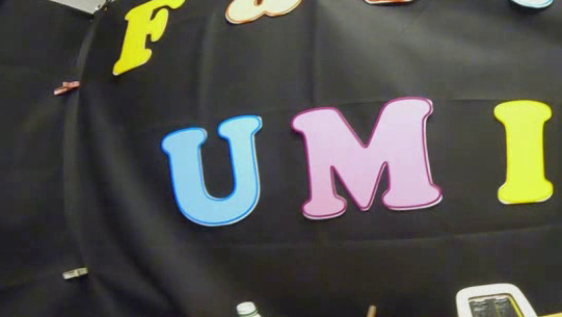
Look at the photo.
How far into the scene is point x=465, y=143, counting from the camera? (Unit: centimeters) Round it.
About 78 centimeters.
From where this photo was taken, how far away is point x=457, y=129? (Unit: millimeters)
About 795 millimeters.
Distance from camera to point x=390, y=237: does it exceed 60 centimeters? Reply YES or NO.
YES.
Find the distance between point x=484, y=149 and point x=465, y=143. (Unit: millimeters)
About 55 millimeters.
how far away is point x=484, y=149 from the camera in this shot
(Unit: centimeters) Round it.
About 77 centimeters.
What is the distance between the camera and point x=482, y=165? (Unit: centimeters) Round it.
About 76 centimeters.
